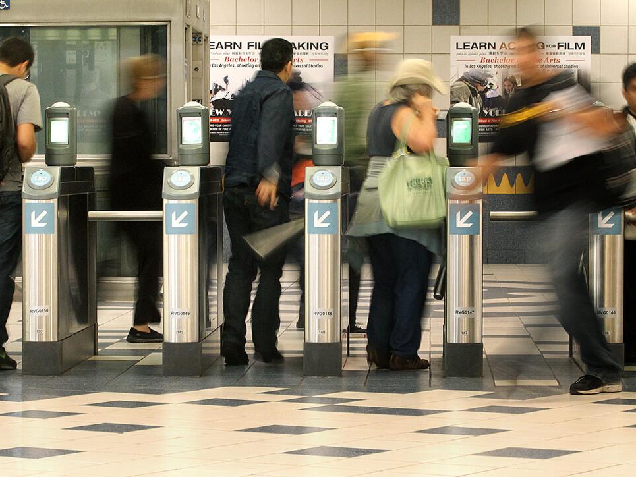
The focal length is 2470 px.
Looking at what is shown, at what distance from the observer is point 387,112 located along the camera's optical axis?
12131 millimetres

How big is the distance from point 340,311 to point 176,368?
852mm

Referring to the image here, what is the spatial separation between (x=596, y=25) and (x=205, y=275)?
12.8m

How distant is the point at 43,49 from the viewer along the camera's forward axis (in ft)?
63.7

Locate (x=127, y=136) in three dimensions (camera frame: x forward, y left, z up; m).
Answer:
(14.68, 1.13, 0.60)

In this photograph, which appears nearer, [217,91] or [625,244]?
[625,244]

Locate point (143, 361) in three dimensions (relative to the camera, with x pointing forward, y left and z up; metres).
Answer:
(13.04, 0.92, -0.65)

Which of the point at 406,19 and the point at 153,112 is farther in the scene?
the point at 406,19

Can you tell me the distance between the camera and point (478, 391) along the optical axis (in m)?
11.2

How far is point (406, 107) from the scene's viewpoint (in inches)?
470

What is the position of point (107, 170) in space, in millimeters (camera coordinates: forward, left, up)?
(17978, 1534, 491)

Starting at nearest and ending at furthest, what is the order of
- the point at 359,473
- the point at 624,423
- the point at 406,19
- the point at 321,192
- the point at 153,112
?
the point at 359,473 → the point at 624,423 → the point at 321,192 → the point at 153,112 → the point at 406,19

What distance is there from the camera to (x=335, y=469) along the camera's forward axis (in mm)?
8054

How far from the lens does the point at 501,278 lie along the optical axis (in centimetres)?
2238

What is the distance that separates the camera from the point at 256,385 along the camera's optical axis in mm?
11557

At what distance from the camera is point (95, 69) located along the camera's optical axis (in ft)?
63.7

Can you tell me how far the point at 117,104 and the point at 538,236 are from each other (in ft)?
14.6

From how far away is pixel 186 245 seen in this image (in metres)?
11.9

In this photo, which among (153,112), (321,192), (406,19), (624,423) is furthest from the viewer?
(406,19)

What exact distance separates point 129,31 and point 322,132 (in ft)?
24.3

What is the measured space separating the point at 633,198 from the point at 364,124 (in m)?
2.31

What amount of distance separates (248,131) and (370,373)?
1386mm

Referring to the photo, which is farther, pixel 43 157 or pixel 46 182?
pixel 43 157
